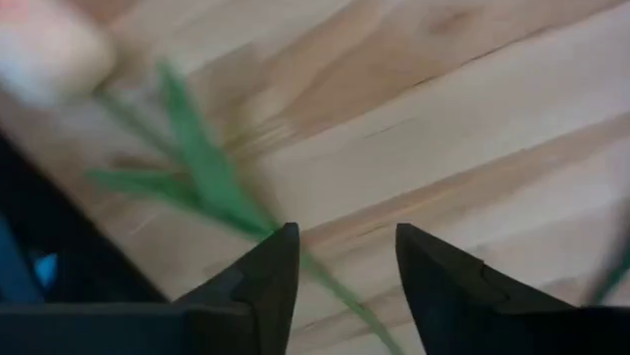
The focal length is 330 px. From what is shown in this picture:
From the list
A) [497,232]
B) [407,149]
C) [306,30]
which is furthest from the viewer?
[497,232]

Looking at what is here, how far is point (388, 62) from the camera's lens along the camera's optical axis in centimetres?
12.3

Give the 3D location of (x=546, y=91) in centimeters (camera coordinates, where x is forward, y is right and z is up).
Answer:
(12.7, 9.3, 3.4)

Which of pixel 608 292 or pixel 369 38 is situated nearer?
pixel 369 38

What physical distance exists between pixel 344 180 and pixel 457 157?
51mm

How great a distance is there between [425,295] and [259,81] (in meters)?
0.10

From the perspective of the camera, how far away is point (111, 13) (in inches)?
4.59

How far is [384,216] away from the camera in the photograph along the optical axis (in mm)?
159

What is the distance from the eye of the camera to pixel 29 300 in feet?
0.46

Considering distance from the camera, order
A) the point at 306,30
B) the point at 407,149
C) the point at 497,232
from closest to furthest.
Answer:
the point at 306,30 < the point at 407,149 < the point at 497,232

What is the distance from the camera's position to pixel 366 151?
5.61 inches

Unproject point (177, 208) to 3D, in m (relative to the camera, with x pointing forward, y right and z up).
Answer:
(0.159, -0.067, -0.015)

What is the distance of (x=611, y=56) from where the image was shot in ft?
0.40

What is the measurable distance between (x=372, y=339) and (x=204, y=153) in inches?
6.21

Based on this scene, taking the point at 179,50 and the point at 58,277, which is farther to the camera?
the point at 58,277

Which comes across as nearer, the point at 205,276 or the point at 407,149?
the point at 407,149

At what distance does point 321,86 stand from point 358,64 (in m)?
0.02

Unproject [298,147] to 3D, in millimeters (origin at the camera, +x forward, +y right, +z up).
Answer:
(142, -7, 13)

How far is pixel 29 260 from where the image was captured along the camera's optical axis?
0.14 m

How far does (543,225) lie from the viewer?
0.525ft

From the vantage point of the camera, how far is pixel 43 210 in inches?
5.79

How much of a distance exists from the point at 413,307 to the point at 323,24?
0.10m

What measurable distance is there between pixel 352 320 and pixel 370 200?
8.9 cm
